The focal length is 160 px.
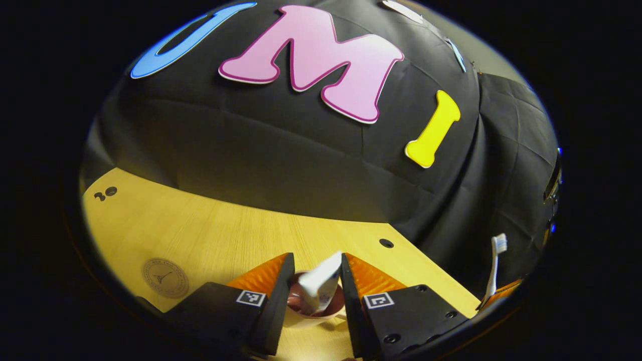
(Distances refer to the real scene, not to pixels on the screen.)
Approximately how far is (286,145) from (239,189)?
175mm

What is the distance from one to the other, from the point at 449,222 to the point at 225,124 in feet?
2.984

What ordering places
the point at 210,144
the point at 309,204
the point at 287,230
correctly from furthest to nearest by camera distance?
the point at 309,204 → the point at 287,230 → the point at 210,144

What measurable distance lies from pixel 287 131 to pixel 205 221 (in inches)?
11.56

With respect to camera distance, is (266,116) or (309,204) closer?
(266,116)

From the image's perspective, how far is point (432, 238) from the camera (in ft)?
1.984

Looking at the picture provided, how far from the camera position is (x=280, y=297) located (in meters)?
0.071

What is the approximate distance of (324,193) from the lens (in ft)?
1.422

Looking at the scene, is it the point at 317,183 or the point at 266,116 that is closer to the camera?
the point at 266,116

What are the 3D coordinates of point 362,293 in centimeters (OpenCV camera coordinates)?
(2.6, 7.5, 7.4)

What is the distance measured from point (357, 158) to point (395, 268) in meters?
0.352

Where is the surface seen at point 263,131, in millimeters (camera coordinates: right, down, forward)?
(-116, -123, 293)

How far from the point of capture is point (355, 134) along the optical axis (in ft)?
1.140

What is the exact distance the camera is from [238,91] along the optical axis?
0.741 ft

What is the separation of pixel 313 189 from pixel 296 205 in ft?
0.250

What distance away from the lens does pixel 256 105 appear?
0.256 meters

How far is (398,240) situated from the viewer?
52.0cm

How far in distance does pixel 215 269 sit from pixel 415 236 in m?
0.811

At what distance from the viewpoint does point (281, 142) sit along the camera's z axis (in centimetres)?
31.9

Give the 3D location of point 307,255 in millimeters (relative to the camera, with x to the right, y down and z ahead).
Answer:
(-29, 179, 325)

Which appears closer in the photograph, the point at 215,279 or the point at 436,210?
the point at 215,279

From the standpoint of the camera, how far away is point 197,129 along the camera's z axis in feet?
0.798

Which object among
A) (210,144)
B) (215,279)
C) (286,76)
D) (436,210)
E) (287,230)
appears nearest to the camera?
(215,279)
